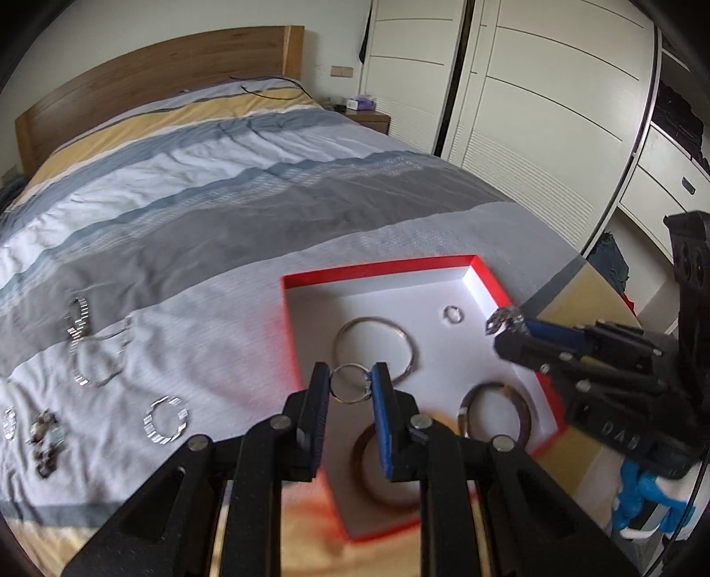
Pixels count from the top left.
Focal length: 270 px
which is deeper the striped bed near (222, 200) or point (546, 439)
The striped bed near (222, 200).
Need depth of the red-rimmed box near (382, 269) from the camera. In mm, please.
249 millimetres.
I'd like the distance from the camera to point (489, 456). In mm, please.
64 millimetres.
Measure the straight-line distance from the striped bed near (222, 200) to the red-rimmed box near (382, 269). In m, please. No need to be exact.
0.28 metres.
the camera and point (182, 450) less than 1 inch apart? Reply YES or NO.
NO.
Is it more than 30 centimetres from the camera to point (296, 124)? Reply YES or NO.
YES.
